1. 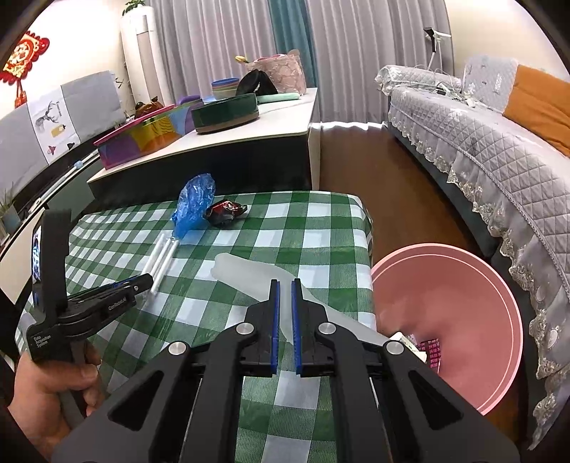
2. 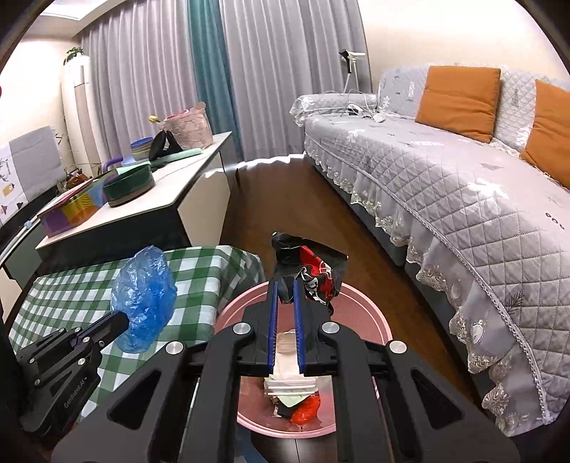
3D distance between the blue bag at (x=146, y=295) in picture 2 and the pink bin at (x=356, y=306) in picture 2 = 282 mm
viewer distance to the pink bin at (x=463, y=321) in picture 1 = 255 mm
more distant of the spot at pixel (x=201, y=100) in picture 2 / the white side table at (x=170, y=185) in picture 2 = The spot at pixel (x=201, y=100) in picture 2
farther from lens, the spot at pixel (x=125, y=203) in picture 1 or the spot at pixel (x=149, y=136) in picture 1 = The spot at pixel (x=125, y=203) in picture 1
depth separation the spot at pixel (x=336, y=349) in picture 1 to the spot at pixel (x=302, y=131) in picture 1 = 224 mm
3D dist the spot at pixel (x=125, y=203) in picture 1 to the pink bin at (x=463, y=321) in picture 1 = 751 mm
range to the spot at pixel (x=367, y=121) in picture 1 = 1761 mm
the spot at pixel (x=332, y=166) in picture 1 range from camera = 1136 mm
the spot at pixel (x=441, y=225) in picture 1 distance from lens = 665 mm
